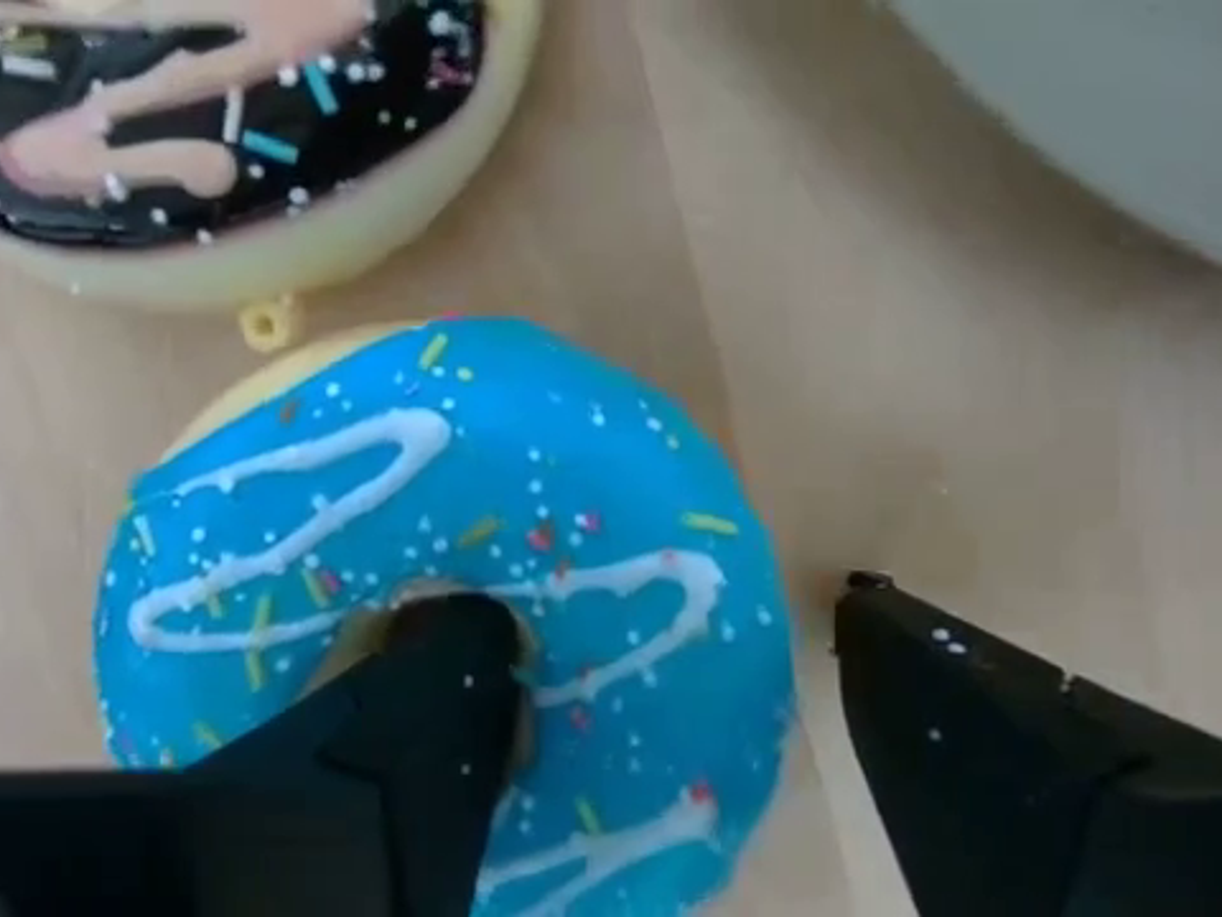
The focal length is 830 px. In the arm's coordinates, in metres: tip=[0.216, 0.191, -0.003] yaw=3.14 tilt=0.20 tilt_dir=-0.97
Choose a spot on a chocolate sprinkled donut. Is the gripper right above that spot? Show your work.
Chocolate sprinkled donut: at (156, 128)
Where the gripper would land: (673, 601)
Gap right in the image ~ -0.052 m
Gap up in the image ~ 0.057 m
Image right, in the arm's axes = (cos(yaw), sin(yaw)) = (cos(3.14), sin(3.14)) = (-1.000, 0.002)
Image up, in the arm's axes = (-sin(yaw), cos(yaw)) = (-0.002, -1.000)
Move = gap right * image right + gap up * image up = -0.052 * (-1.000, 0.002) + 0.057 * (-0.002, -1.000) = (0.052, -0.057) m
Target = tip + move = (0.216, 0.191) + (0.052, -0.057) = (0.268, 0.134) m
Length of the move = sqrt(0.052**2 + (-0.057)**2) = 0.077 m
Lined up (within 0.02 m)? 0.077 >= 0.02, so no
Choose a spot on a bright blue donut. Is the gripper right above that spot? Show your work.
Bright blue donut: at (286, 538)
Where the gripper would land: (673, 601)
Gap right in the image ~ -0.038 m
Gap up in the image ~ 0.016 m
Image right, in the arm's axes = (cos(yaw), sin(yaw)) = (cos(3.14), sin(3.14)) = (-1.000, 0.002)
Image up, in the arm's axes = (-sin(yaw), cos(yaw)) = (-0.002, -1.000)
Move = gap right * image right + gap up * image up = -0.038 * (-1.000, 0.002) + 0.016 * (-0.002, -1.000) = (0.038, -0.016) m
Target = tip + move = (0.216, 0.191) + (0.038, -0.016) = (0.254, 0.175) m
Length of the move = sqrt(0.038**2 + (-0.016)**2) = 0.041 m
Lined up (within 0.02 m)? 0.041 >= 0.02, so no
